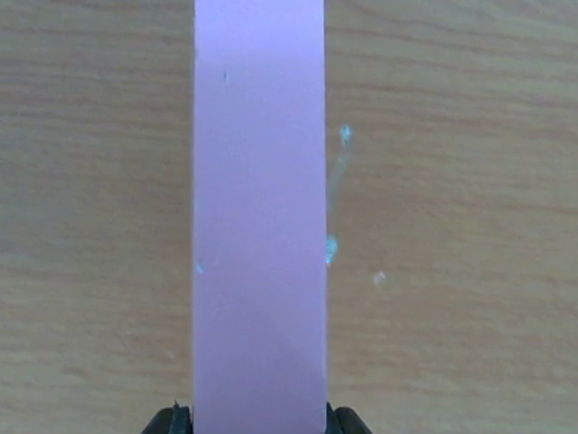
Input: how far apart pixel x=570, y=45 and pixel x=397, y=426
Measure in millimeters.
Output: Straight line: 121 mm.
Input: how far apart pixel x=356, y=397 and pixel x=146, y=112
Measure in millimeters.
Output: Straight line: 104 mm.
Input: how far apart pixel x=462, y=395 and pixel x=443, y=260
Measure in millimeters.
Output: Straight line: 38 mm.
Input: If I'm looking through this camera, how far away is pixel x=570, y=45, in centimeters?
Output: Its depth is about 16.8 cm.
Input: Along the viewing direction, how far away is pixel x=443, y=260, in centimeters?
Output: 16.2 cm, roughly.
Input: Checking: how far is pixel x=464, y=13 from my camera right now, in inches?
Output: 6.6 in from the camera.
